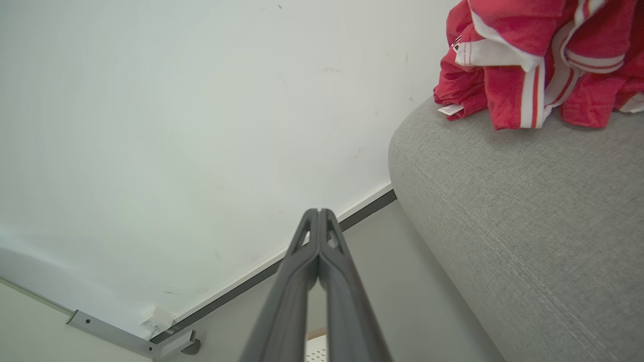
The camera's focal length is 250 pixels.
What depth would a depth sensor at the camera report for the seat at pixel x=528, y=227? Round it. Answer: 0.18 metres
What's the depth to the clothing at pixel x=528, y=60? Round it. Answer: 0.16 metres
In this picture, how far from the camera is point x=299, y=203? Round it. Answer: 0.75 metres
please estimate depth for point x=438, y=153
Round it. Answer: 0.30 metres
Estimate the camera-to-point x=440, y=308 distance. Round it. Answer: 0.50 metres
